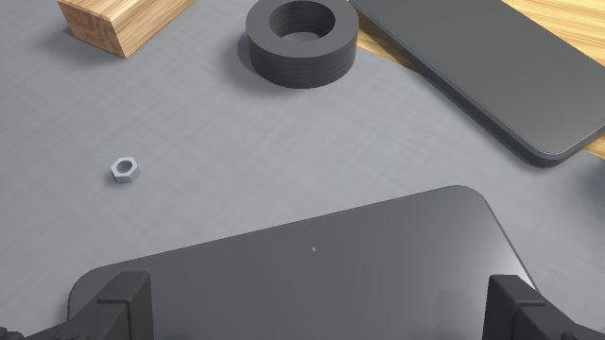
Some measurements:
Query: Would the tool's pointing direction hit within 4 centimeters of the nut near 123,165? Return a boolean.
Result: False
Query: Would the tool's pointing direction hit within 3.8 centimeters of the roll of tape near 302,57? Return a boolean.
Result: False
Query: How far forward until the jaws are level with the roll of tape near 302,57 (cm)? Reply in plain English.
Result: The axial distance from the jaws to the roll of tape near 302,57 is 9.3 centimeters.
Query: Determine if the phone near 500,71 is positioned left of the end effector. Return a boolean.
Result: False
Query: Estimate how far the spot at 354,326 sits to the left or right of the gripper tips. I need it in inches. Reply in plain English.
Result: The lateral shift required before the jaws line up with the spot at 354,326 is 0.5 inches right.
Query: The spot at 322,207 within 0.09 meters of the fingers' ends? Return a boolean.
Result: True
